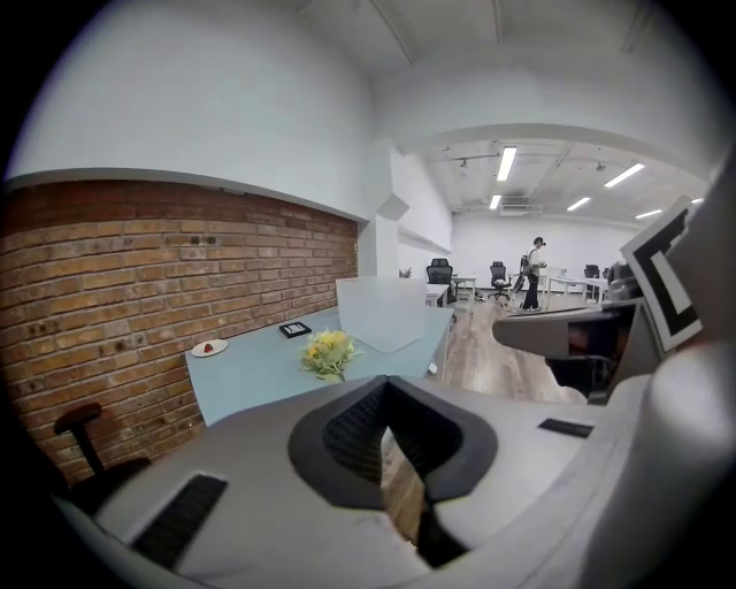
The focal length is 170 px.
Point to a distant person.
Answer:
(531, 270)

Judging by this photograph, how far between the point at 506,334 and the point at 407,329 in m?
0.47

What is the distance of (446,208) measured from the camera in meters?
4.61

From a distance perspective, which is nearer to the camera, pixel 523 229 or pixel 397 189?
pixel 397 189

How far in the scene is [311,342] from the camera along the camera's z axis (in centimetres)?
50.5

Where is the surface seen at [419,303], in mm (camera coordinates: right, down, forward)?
(146, 48, 624)

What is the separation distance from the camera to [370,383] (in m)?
0.09

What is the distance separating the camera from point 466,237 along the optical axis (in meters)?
5.26

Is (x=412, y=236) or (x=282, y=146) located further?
(x=412, y=236)

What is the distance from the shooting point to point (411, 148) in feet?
4.22

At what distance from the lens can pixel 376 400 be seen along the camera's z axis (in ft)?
0.29

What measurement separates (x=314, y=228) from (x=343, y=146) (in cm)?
63.0

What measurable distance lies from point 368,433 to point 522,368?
2056 millimetres

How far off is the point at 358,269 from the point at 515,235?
5.80m

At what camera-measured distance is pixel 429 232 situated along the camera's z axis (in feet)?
9.86

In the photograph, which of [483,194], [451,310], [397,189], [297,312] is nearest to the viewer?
[297,312]

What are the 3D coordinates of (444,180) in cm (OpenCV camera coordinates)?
(154.6, -263.2, 358.2)

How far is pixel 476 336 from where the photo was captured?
2.21 m
